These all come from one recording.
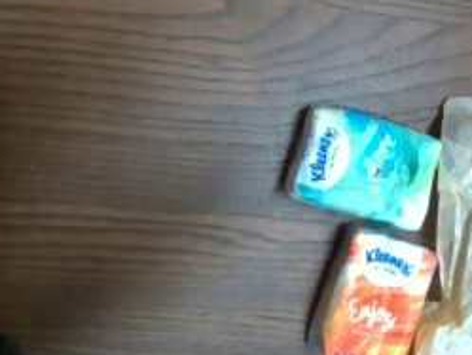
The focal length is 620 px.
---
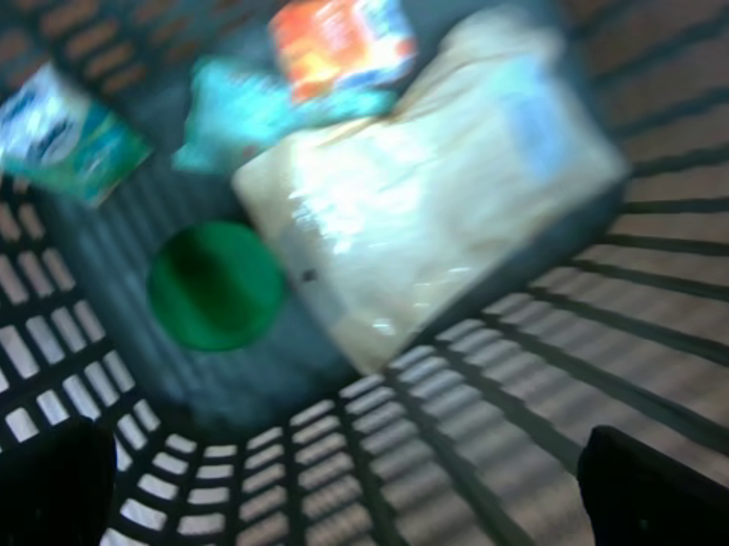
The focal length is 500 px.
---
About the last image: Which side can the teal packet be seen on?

Left.

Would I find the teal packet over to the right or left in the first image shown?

Right.

